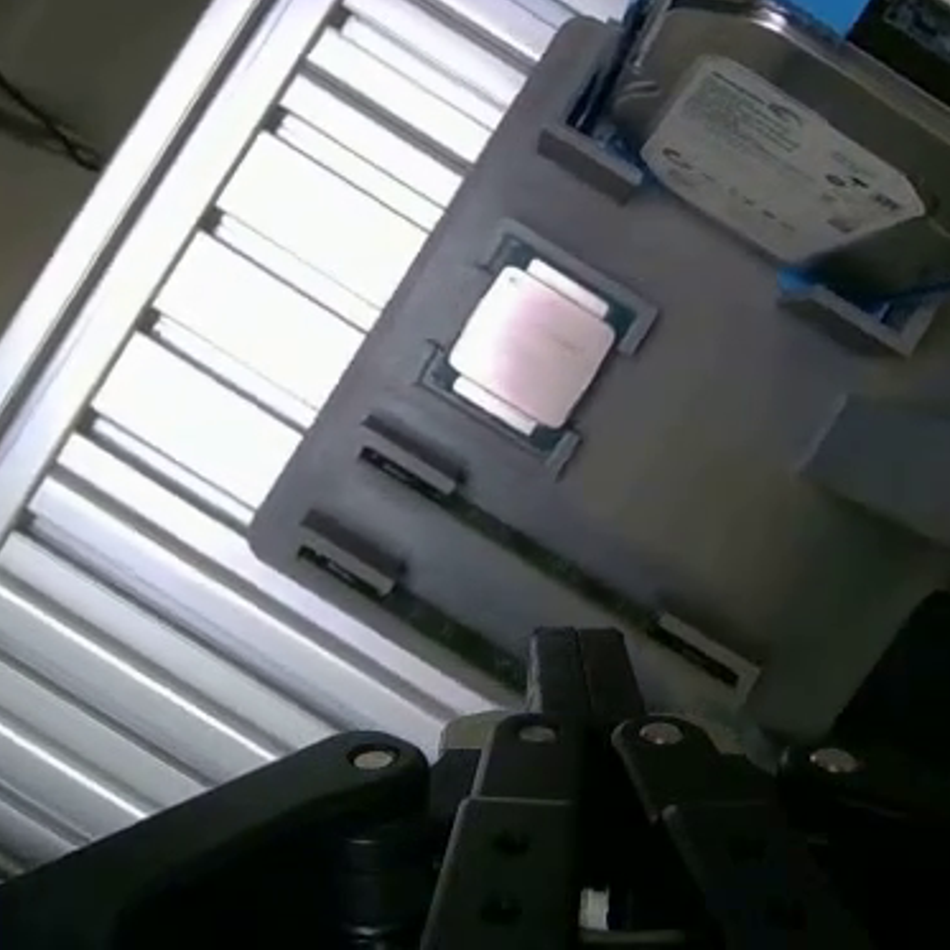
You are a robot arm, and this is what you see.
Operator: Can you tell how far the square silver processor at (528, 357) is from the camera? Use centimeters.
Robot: 31.3 cm.
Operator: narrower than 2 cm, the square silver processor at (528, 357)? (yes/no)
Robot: No.
